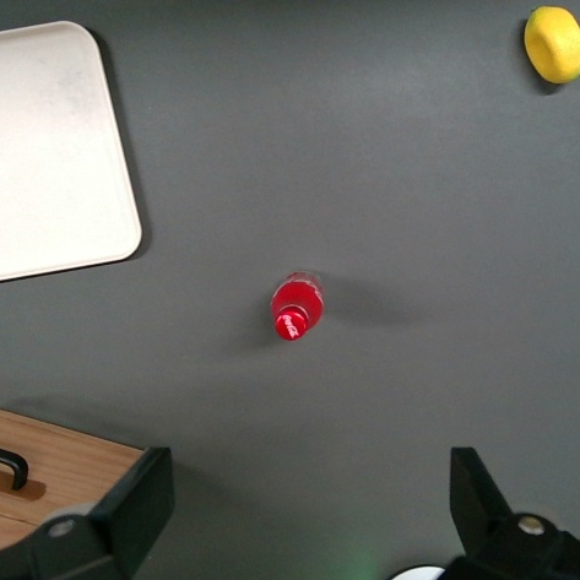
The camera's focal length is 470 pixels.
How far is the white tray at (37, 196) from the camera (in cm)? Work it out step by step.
True size ≈ 27.4 cm
Edge pixels: (1, 32), (41, 272)
Apparent size = √((41 − 1)² + (272 − 32)²) = 243 px
Depth = focal length × true size ÷ apparent size = 470 × 27.4 ÷ 243 = 53.0 cm
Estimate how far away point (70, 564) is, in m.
0.08
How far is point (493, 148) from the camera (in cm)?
56.6
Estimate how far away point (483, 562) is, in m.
0.08
